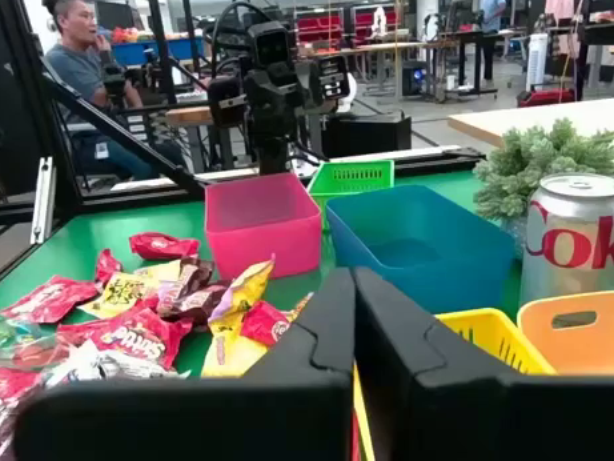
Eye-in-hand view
Operator: How far away along the pointing direction is the blue bin at (406, 233) from the gripper fingertips, in m? Use a full sentence.
Robot: Along the gripper's pointing direction, the blue bin at (406, 233) lies ahead of the fingertips by 0.404 m.
Operator: Measure the sideways offset of the blue bin at (406, 233) from the jaws. Use m. Use a full sentence.
Robot: Lining my fingers up with the blue bin at (406, 233) takes a sideways move of 0.114 m right.
